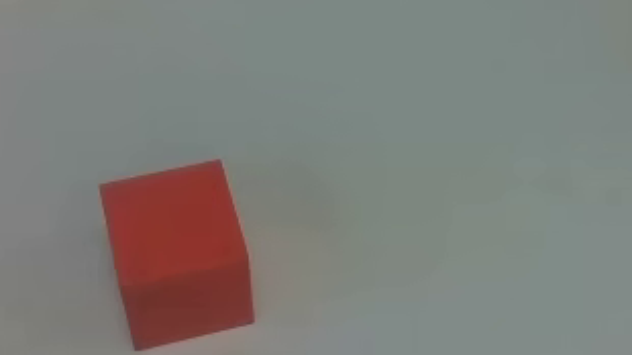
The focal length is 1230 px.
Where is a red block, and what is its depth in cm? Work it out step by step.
Position in the image: (174, 223)
Opposite edges: (161, 171), (198, 335)
Apparent size = sqrt((198 - 161)^2 + (335 - 171)^2) = 168 px
Actual size ≈ 5.4 cm
Distance from the camera = focal length * actual size / apparent size = 1230 * 5.4 / 168 = 39.5 cm
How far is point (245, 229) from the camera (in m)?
0.434
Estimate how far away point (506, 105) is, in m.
0.471
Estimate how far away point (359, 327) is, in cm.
41.1
